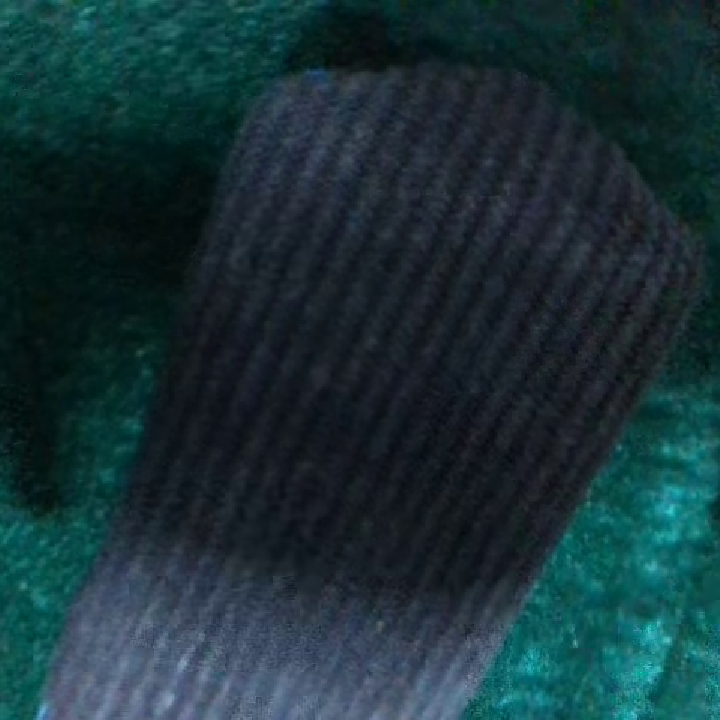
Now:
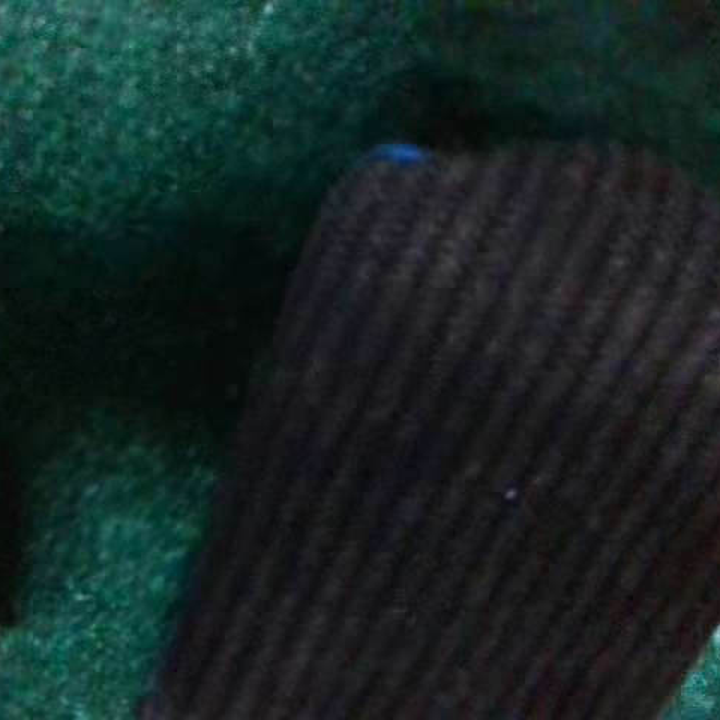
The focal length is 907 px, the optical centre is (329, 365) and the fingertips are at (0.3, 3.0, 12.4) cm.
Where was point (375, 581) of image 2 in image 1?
[290, 441]
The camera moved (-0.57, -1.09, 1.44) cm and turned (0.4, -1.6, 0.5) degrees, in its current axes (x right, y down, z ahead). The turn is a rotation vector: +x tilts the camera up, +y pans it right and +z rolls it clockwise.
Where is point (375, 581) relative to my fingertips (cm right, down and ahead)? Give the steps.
Match in image 1: (290, 441)
Lens distortion: small
With the camera's turn undone = (290, 441) rotated by (-0.4, 1.6, -0.5) degrees = (316, 448)
Shift in y = 448 - 581 = -133 px
Pixels from centre = 448 - 365 = 83 px
Depth = (focal length * move down - pixels from centre * move ahead) / shift = (907 * (-1.09) - 83 * 1.44) / (-133) = (-988.63 - 119.52) / (-133) = -1108.15 / (-133) = 8.3 cm
Right of the camera = (x - centre x) * depth / focal length = (375 - 329) * 8.3 / 907 = 0.4 cm
Down from the camera = (y - centre y) * depth / focal length = (581 - 365) * 8.3 / 907 = 2.0 cm
From the fingertips = (right, down, depth) - fingertips = (0.4, 2.0, 8.3) - (0.3, 3.0, 12.4) = (0.1, -1.0, -4.1) cm
Would the fingertips close on that exact spot? no
